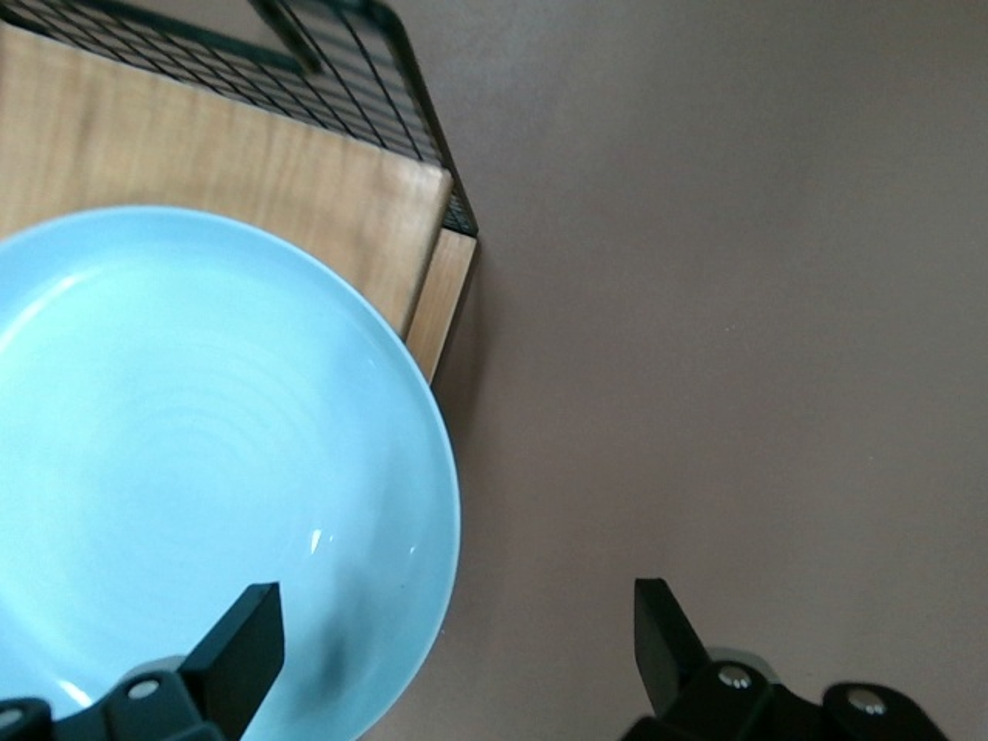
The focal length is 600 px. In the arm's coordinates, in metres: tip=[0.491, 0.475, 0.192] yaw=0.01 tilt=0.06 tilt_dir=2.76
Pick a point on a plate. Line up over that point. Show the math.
Plate: at (221, 425)
Spot straight below the gripper: (462, 571)
Offset right in the image ≈ -0.078 m
Offset up in the image ≈ 0.042 m
Image right, in the arm's axes = (cos(yaw), sin(yaw)) = (cos(0.01), sin(0.01)) = (1.000, 0.010)
Image up, in the arm's axes = (-sin(yaw), cos(yaw)) = (-0.010, 1.000)
Move = offset right * image right + offset up * image up = -0.078 * (1.000, 0.010) + 0.042 * (-0.010, 1.000) = (-0.078, 0.041) m
New position = tip + move = (0.491, 0.475) + (-0.078, 0.041) = (0.413, 0.516) m
Distance to move = sqrt((-0.078)^2 + 0.041^2) = 0.088 m
Lined up before moving (within 0.02 m)? 0.088 >= 0.02, so no
